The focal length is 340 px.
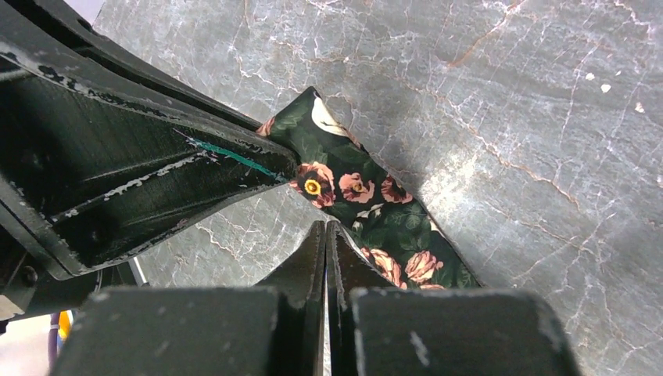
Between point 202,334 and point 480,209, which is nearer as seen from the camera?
point 202,334

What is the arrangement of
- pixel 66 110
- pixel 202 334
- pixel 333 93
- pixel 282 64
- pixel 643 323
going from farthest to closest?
pixel 282 64 > pixel 333 93 > pixel 643 323 > pixel 66 110 > pixel 202 334

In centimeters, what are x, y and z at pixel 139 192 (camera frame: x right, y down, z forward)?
(-6.4, 0.1, 11.3)

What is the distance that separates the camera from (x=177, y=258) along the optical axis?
25.6cm

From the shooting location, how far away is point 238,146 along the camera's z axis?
11.9 centimetres

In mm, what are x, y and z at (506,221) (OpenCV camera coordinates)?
(76, 14, 145)

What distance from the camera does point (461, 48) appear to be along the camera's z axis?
16.1 centimetres

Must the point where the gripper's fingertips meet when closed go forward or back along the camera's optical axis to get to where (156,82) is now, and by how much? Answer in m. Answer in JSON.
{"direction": "back", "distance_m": 0.037}

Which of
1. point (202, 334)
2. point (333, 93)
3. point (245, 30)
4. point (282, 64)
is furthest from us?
point (245, 30)

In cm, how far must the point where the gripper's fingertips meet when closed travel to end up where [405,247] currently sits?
3.8

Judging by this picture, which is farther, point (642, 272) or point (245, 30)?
point (245, 30)

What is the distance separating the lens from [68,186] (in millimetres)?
103

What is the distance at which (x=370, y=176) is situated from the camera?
0.142 meters

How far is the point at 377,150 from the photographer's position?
17.9 cm

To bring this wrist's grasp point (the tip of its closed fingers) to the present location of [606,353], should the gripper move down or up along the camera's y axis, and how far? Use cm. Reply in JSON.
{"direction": "down", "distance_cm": 4.5}

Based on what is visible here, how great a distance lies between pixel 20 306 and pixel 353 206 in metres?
0.113

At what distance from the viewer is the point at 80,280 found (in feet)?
0.880

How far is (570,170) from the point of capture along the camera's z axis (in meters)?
0.135

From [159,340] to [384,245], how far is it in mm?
133

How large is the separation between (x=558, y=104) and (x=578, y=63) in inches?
0.70

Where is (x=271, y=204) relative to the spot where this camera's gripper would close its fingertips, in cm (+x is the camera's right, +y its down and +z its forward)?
(-3.5, -0.7, 6.3)

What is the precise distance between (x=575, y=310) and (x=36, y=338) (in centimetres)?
47.1

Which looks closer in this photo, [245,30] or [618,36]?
[618,36]

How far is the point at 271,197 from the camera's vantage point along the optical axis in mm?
213

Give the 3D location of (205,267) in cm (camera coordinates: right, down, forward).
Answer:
(-8.8, 5.6, 23.9)

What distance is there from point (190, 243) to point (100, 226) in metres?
0.141

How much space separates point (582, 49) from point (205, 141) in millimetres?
152
